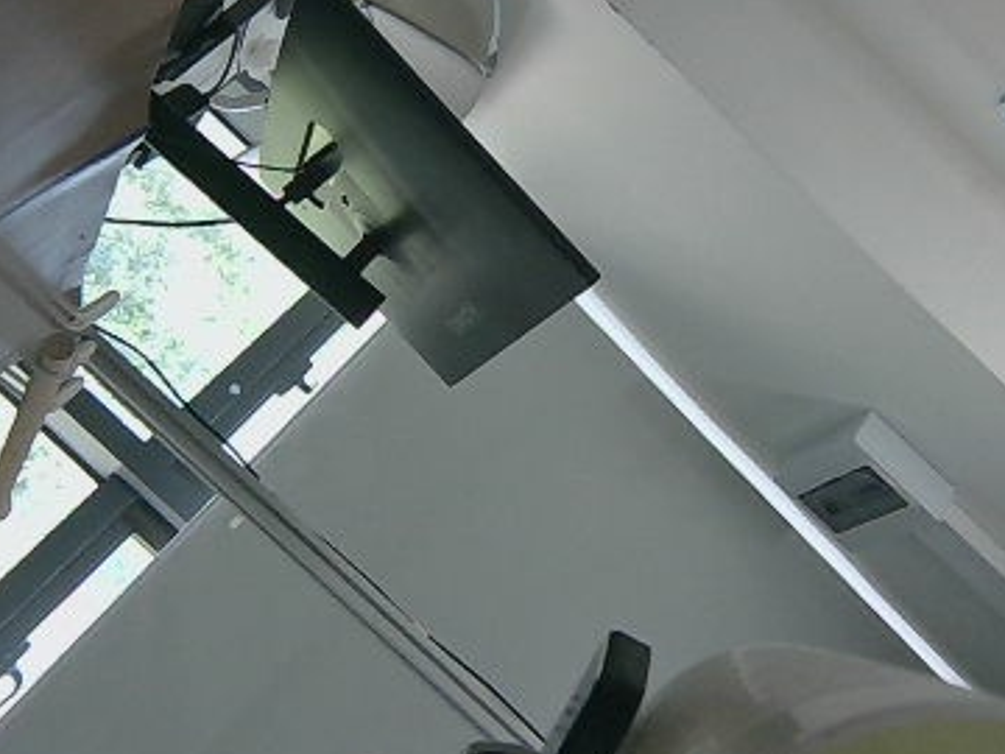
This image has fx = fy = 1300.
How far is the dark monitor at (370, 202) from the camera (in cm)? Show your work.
Physical size ≈ 30.6 cm
Opposite edges: (273, 95), (502, 347)
Apparent size = √((502 - 273)² + (347 - 95)²) = 341 px
Depth = focal length × physical size / apparent size = 1300 × 30.6 / 341 = 116.7 cm
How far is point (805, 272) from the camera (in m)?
2.478
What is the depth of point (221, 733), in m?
2.337
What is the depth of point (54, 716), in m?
2.259
